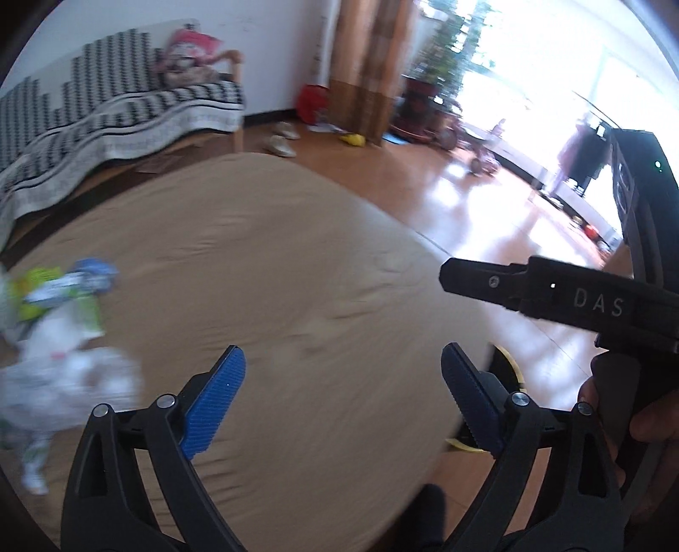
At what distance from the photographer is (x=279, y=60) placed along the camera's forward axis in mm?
1495

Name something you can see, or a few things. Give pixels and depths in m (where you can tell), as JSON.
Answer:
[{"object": "black-and-white patterned cover", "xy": [119, 111]}, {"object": "tan cloth-covered table", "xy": [276, 263], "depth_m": 0.265}, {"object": "red bag", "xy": [312, 102], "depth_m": 1.847}, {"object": "tricycle", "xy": [467, 140], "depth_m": 2.002}, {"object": "pink bag", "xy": [191, 51]}]

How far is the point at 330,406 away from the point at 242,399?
2.61 inches

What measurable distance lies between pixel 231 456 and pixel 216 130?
3.735ft

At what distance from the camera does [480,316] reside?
0.873ft

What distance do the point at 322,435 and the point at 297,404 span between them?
3.0 cm

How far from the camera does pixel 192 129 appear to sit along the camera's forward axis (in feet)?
2.592

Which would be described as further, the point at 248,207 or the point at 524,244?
the point at 524,244

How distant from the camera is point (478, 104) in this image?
212.0 cm

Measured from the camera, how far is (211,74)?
0.857 metres

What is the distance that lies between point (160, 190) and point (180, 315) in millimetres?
244

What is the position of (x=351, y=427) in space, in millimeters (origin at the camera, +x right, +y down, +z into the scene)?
(8, 113, 171)

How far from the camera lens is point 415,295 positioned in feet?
0.887

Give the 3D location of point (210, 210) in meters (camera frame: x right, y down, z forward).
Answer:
(-0.171, -0.086, 0.304)

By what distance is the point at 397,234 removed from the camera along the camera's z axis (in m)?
0.336

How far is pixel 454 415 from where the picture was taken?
0.611 feet

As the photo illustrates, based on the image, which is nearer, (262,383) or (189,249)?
(262,383)

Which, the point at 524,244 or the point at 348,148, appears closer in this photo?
the point at 524,244
